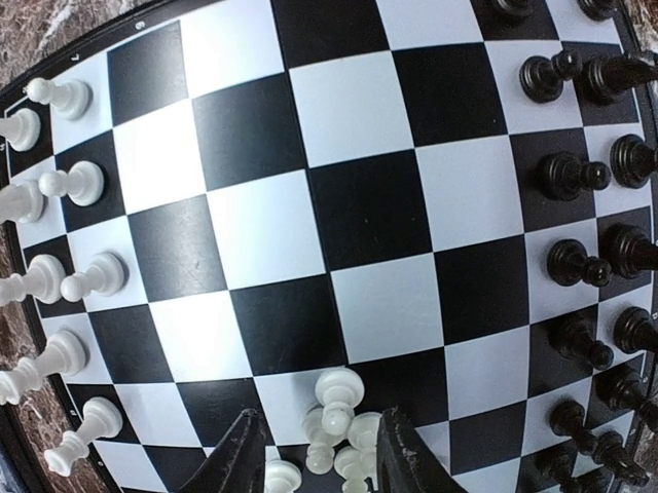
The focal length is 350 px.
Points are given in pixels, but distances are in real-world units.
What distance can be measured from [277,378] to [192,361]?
31 mm

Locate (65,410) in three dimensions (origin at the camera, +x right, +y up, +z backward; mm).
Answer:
(-122, -78, -126)

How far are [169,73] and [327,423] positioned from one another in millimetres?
119

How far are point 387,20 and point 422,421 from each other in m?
0.135

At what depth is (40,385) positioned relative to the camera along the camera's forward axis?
0.095m

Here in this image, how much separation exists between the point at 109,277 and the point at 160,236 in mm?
24

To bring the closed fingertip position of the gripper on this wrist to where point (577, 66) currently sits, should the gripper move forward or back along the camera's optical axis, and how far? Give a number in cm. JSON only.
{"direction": "back", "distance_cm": 2.4}

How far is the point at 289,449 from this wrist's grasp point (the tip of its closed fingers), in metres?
0.036

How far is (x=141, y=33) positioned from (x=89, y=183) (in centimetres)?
5.6

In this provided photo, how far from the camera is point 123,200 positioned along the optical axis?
0.108 metres

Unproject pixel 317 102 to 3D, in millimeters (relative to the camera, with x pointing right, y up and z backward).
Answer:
(-1, 43, -99)

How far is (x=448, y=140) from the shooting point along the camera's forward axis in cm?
9.7

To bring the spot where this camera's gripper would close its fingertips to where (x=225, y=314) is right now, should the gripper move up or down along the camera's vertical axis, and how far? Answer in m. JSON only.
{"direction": "up", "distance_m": 0.030}

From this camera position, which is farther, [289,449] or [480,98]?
[289,449]

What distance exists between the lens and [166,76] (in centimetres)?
10.0

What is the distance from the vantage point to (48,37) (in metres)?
0.116

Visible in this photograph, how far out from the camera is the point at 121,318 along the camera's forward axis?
0.376 ft

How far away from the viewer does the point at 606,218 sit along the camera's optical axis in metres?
0.096

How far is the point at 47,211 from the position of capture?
0.111 meters

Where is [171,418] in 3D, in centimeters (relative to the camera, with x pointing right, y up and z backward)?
(-5.9, -6.8, -12.0)

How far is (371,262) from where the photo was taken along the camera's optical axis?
10.5 cm

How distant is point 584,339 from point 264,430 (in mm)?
118

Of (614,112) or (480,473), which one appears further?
(480,473)

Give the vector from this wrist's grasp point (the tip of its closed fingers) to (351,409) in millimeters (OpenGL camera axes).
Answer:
(9, 2, -6)
